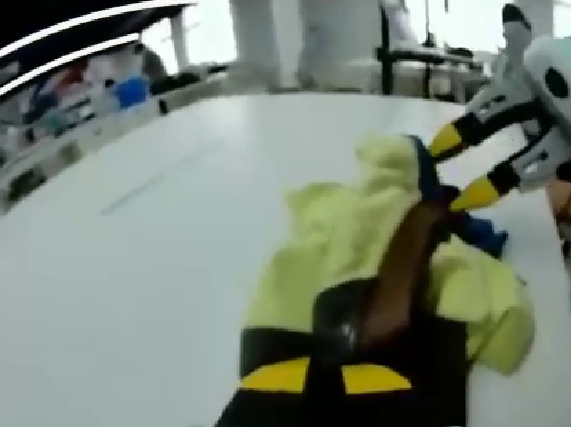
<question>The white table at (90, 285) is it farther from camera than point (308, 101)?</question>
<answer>no</answer>
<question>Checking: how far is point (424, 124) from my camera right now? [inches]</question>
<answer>20.1in</answer>
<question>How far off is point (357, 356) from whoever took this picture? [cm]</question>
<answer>10.0cm</answer>
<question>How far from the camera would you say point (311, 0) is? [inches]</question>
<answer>154.4in</answer>
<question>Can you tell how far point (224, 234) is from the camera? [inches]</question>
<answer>11.4in</answer>
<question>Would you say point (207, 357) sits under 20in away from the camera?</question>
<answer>yes</answer>
